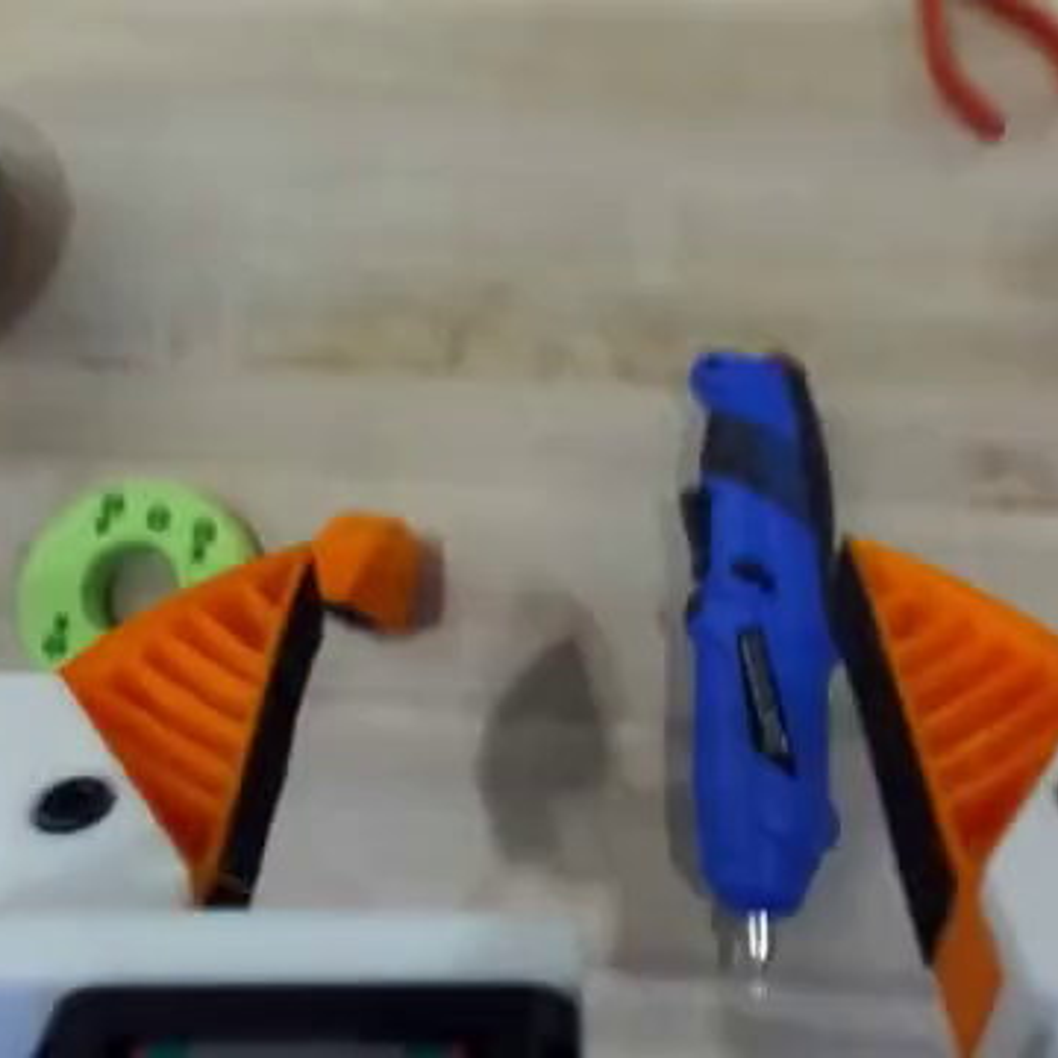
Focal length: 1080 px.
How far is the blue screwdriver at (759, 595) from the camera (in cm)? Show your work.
Physical size ≈ 19.8 cm
Edge pixels: (749, 358), (773, 924)
Size in pixels = sqrt((773 - 749)^2 + (924 - 358)^2) = 567 px
Distance = focal length * physical size / size in pixels = 1080 * 19.8 / 567 = 37.7 cm
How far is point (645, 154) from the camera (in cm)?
46.6
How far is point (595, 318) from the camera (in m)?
0.446
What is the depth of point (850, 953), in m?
0.378
